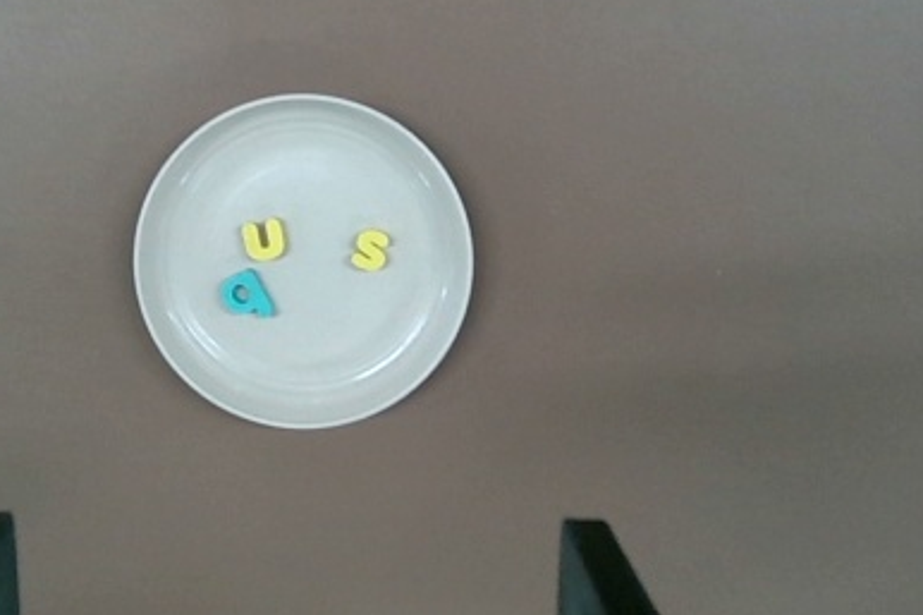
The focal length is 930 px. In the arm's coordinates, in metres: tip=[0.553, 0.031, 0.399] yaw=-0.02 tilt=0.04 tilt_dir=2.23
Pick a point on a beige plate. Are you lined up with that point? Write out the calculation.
Beige plate: at (307, 369)
Spot straight below the gripper: (349, 244)
Offset right in the image ≈ -0.026 m
Offset up in the image ≈ -0.078 m
Image right, in the arm's axes = (cos(yaw), sin(yaw)) = (cos(-0.02), sin(-0.02)) = (1.000, -0.020)
Image up, in the arm's axes = (-sin(yaw), cos(yaw)) = (0.020, 1.000)
Move = offset right × image right + offset up × image up = -0.026 × (1.000, -0.020) + (-0.078) × (0.020, 1.000) = (-0.028, -0.077) m
Target = tip + move = (0.553, 0.031) + (-0.028, -0.077) = (0.525, -0.046) m
Length of the move = √((-0.028)² + (-0.077)²) = 0.082 m
Lined up (within 0.02 m)? 0.082 ≥ 0.02, so no
